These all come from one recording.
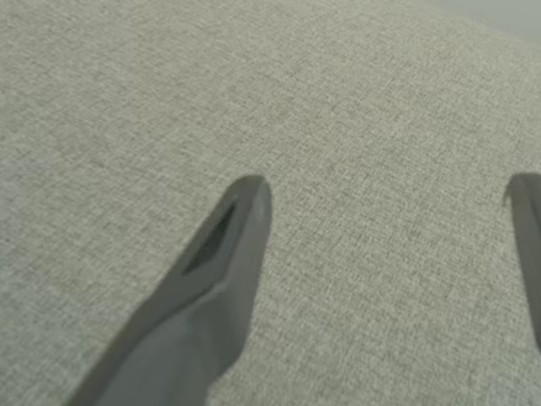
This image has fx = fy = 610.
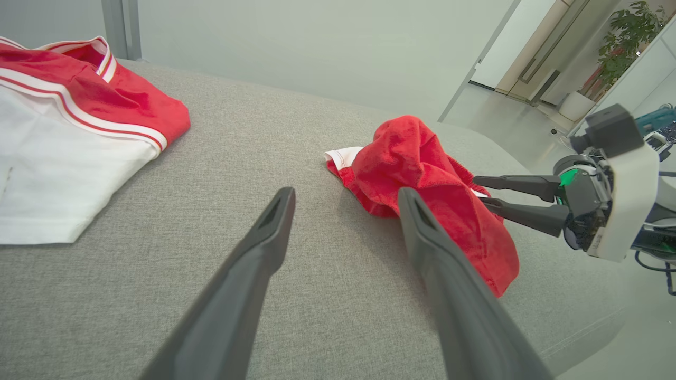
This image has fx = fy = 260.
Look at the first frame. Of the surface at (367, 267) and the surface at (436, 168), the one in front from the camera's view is the surface at (367, 267).
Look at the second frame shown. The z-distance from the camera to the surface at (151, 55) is 58.5 centimetres.
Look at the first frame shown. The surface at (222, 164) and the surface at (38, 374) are 7.8 centimetres apart.
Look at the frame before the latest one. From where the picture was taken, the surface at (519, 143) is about 23.1 centimetres away.
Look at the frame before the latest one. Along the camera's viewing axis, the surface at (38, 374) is 14.4 centimetres out.
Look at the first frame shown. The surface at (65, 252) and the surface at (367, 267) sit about 7.9 centimetres from each other.
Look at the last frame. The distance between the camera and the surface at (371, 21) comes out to 65.7 centimetres.
